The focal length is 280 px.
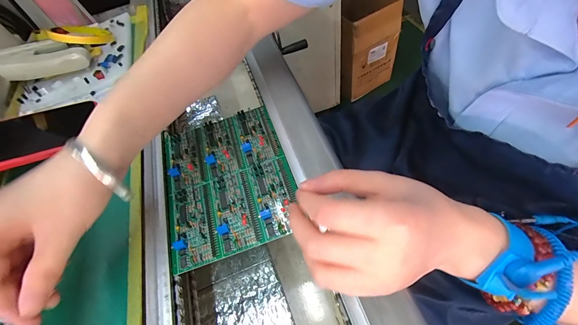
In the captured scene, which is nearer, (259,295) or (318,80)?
(259,295)

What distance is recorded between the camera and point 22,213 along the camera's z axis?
0.167 meters

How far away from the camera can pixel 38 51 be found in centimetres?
39.0

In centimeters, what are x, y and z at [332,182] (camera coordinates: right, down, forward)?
(2.9, 1.3, 18.3)

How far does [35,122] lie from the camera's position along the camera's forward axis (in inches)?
13.59

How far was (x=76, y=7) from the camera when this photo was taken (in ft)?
1.889

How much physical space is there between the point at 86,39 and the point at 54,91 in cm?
8.7

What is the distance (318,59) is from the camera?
3.366 ft

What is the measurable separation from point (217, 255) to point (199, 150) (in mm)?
126

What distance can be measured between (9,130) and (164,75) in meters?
0.249

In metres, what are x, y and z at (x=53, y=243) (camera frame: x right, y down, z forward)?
(-0.150, 0.052, 0.177)

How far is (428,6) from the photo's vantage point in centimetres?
23.3

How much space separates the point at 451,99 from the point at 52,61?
50.0 centimetres

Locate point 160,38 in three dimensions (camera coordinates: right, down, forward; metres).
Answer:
(-0.113, -0.109, 0.245)

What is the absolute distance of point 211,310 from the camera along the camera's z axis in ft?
1.023

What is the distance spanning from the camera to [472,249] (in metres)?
0.182

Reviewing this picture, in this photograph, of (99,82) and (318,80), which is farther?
(318,80)

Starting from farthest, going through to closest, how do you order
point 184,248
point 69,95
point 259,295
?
point 69,95 > point 259,295 > point 184,248

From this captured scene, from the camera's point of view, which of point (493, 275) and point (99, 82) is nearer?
point (493, 275)

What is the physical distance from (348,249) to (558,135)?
18.8cm

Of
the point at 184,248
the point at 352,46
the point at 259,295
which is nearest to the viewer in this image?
the point at 184,248

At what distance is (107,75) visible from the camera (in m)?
0.397

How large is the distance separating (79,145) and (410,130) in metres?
0.421
